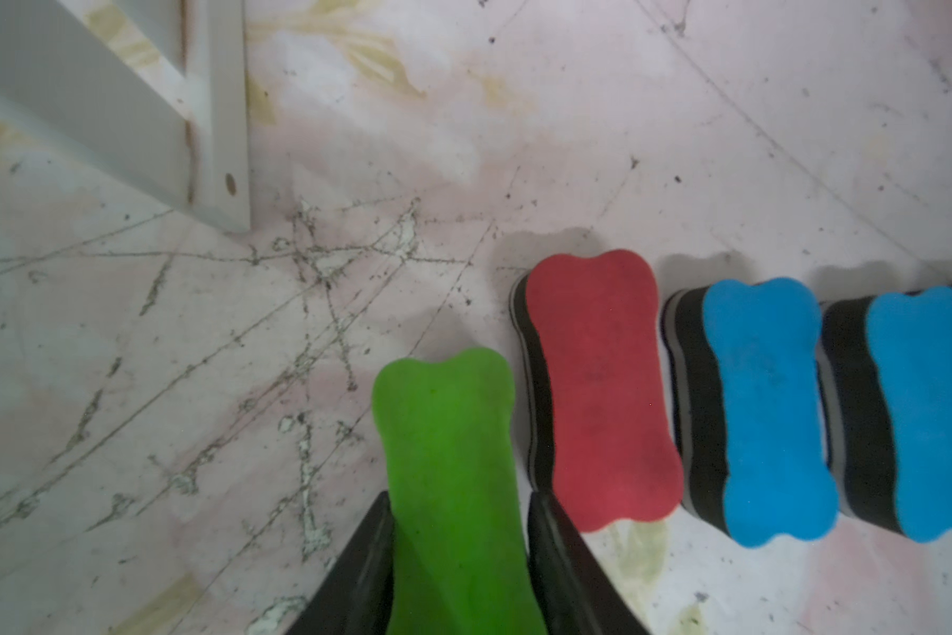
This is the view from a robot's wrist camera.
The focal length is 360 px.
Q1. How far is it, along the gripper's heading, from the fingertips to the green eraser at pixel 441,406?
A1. about 0.007 metres

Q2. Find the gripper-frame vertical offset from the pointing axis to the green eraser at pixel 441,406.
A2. up 0.027 metres

